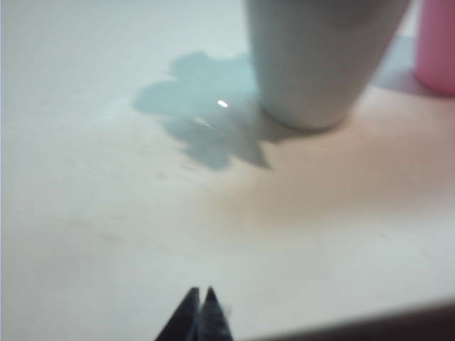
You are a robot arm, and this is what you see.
Along the gripper's own axes, the white pot located at column 320, row 57 is offset from the fingertips by 6.8 cm to the right, 4.0 cm up and 17.1 cm forward.
Along the gripper's own axes, the pink can located at column 436, row 42 is offset from the fingertips by 20.1 cm to the right, 3.7 cm up and 26.8 cm forward.
